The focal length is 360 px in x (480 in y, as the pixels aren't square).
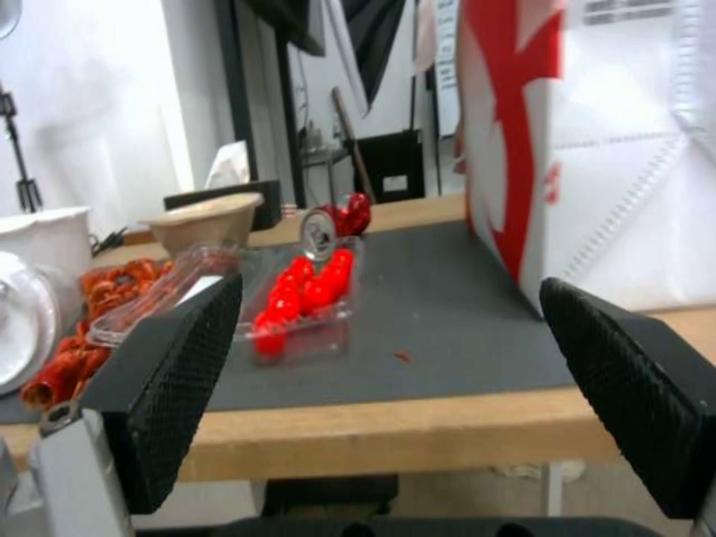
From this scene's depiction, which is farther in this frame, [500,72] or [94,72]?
[94,72]

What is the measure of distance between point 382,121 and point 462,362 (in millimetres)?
2653

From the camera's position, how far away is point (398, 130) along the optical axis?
273.7 cm

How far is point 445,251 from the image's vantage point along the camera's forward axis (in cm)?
45.7

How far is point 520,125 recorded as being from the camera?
276 millimetres

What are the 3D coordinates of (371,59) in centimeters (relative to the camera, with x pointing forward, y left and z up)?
(126.6, -4.6, 55.5)

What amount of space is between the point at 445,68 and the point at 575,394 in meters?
2.295

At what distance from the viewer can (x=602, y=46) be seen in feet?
0.755

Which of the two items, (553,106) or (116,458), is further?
(553,106)

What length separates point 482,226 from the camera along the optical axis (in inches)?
15.95

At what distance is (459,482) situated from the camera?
1.167 metres

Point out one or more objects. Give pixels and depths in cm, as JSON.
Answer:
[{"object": "tomato tray", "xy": [306, 294], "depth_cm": 31.6}, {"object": "bag", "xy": [597, 150], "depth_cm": 24.2}]

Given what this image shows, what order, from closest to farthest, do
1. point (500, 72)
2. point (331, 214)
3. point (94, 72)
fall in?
point (500, 72)
point (331, 214)
point (94, 72)

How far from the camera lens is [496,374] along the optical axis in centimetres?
22.6

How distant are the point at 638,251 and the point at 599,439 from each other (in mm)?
126

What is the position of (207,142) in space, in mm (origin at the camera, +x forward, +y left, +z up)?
(916, 382, 244)

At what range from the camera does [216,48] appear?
960mm

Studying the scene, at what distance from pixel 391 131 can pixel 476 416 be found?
2696 mm
